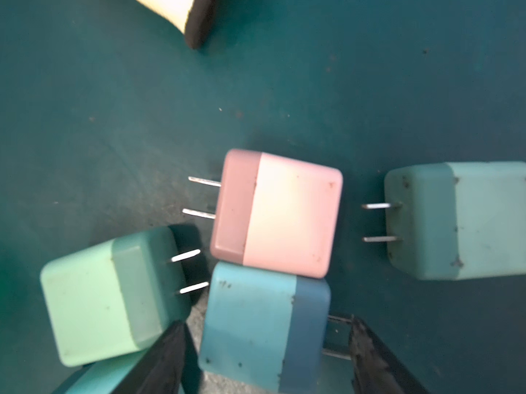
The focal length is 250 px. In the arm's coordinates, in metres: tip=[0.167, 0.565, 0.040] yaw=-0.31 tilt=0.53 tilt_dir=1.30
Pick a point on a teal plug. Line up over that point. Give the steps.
Teal plug: at (462, 210)
Where the gripper would land: (274, 343)
Error right in the picture: about 0.070 m
Error up in the picture: about 0.048 m
Picture right, in the arm's axes = (cos(yaw), sin(yaw)) = (cos(-0.31), sin(-0.31)) = (0.952, -0.305)
Picture up, in the arm's axes = (-sin(yaw), cos(yaw)) = (0.305, 0.952)
Move = error right * picture right + error up * picture up = 0.070 * (0.952, -0.305) + 0.048 * (0.305, 0.952) = (0.081, 0.024) m
Target = tip + move = (0.167, 0.565) + (0.081, 0.024) = (0.248, 0.589) m
Distance to move = sqrt(0.081^2 + 0.024^2) = 0.084 m
Lined up already (within 0.02 m)? 0.084 >= 0.02, so no
